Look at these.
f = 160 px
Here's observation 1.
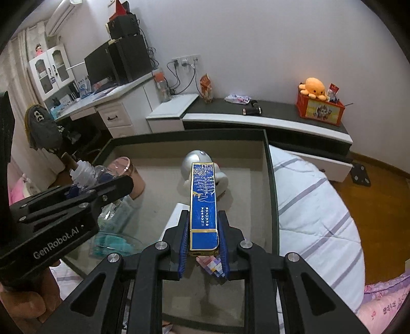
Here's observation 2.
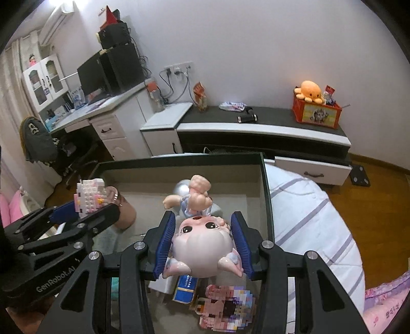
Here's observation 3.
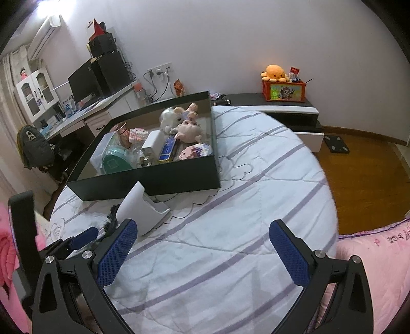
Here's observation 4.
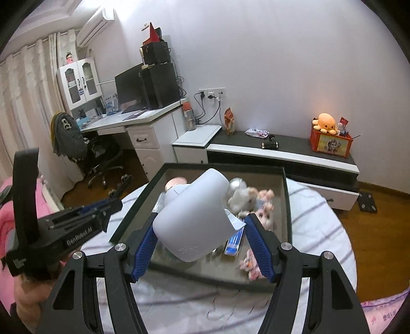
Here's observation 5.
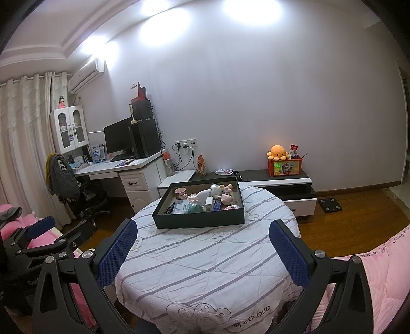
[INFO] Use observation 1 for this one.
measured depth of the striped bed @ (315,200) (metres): 0.17
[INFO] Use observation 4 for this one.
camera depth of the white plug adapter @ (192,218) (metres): 0.08
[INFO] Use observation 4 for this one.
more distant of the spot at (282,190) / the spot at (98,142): spot at (98,142)
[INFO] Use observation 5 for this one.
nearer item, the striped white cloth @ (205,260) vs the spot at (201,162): striped white cloth @ (205,260)
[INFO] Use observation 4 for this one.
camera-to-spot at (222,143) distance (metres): 1.19
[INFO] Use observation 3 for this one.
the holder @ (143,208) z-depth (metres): 0.17
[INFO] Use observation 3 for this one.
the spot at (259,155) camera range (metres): 0.23
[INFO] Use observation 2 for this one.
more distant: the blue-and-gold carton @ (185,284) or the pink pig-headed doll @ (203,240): blue-and-gold carton
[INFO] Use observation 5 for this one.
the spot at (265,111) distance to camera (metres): 1.39
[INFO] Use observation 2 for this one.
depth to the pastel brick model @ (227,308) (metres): 0.11
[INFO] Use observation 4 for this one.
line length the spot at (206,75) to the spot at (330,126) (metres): 1.06
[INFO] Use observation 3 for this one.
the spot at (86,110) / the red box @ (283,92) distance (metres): 1.64
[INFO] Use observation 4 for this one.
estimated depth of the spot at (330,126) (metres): 0.77
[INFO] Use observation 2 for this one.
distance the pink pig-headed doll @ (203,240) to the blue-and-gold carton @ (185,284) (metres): 0.07
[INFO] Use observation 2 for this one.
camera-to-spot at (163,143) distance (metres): 1.13
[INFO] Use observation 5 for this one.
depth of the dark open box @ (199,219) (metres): 0.45
